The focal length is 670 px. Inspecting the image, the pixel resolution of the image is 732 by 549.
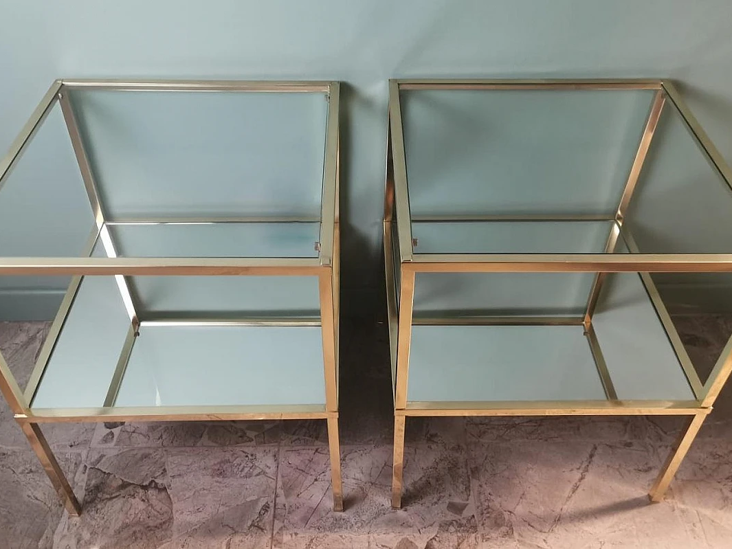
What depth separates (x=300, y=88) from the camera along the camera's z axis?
116 centimetres

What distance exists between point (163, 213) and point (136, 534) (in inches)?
23.3

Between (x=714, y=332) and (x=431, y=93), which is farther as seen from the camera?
(x=714, y=332)

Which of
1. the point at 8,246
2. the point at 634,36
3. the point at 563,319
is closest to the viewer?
the point at 8,246

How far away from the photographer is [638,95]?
3.91 feet

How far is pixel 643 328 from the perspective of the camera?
1271 millimetres

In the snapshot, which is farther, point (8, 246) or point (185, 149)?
point (185, 149)

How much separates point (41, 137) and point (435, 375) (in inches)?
31.7

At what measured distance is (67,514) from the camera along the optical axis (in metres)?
1.24

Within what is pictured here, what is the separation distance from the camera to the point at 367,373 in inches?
57.7

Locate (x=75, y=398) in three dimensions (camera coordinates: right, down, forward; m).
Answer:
(-0.49, 0.21, 1.13)

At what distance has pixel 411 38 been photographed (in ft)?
3.69

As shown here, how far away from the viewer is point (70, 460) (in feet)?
4.31

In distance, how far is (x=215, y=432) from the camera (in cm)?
137

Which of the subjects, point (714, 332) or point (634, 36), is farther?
point (714, 332)

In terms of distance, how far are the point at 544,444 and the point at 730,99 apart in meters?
0.74

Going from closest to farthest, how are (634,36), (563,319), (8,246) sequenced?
(8,246) → (634,36) → (563,319)

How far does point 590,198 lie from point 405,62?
45cm

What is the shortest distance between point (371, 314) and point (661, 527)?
0.73 meters

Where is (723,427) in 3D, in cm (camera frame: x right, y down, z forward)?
(74, 32, 139)

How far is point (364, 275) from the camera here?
1.48 m

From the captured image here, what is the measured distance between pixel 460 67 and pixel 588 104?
242 millimetres

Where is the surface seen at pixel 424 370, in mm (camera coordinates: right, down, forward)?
(108, 177, 1239)
